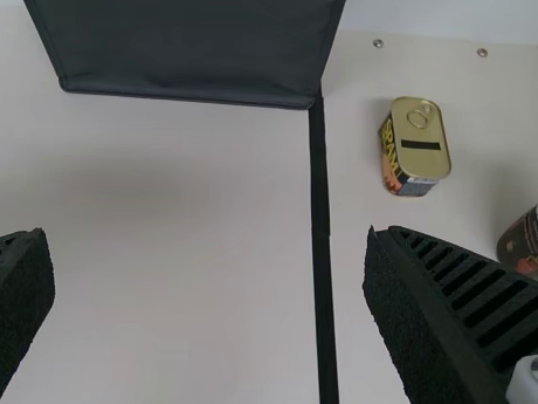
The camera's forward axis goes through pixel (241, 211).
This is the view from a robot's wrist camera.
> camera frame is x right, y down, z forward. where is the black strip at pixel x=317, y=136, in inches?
(3.4, -3.4, 20.7)
